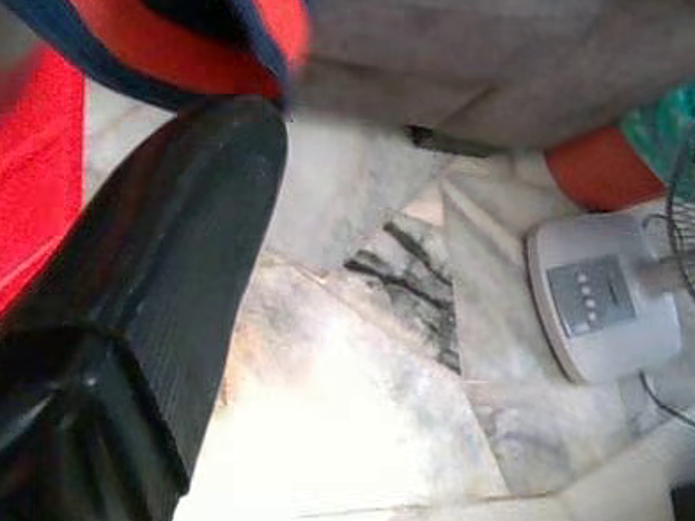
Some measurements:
Operator: Length of the straight line joining the surface at (447, 358) and the surface at (46, 140)?
Robot: 65.1 cm
Operator: The surface at (46, 140): more than 20 cm from the lens or not?
Robot: Yes
Operator: If I'm looking through this camera, how far away is the surface at (628, 229)?
Robot: 103.6 cm
Operator: Quick check: how far is the surface at (55, 100) from the surface at (628, 229)?
Robot: 90.0 cm
